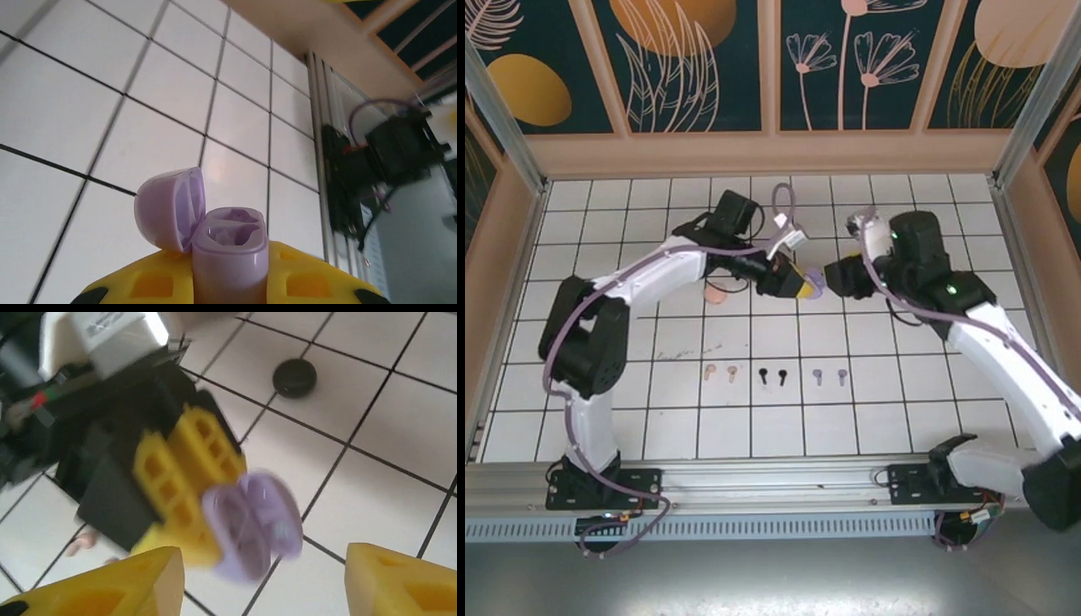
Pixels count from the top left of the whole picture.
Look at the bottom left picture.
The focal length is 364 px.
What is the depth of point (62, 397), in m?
0.13
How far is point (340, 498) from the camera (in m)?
0.34
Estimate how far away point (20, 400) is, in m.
0.14
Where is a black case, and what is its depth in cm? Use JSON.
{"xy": [294, 377], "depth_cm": 39.1}
